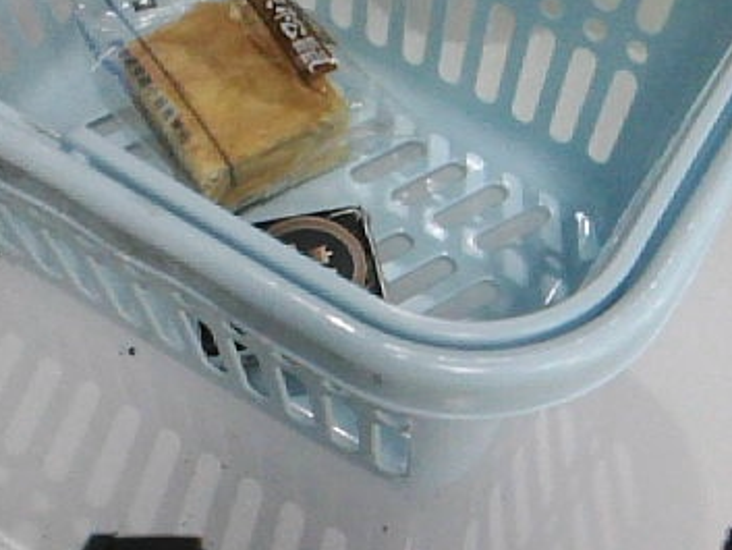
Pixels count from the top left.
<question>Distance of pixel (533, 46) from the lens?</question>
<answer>43 centimeters</answer>
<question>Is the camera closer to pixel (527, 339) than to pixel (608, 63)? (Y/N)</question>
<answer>Y</answer>
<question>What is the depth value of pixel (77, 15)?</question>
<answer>48 centimeters</answer>
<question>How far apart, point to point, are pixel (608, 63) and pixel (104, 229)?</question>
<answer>23 centimeters</answer>
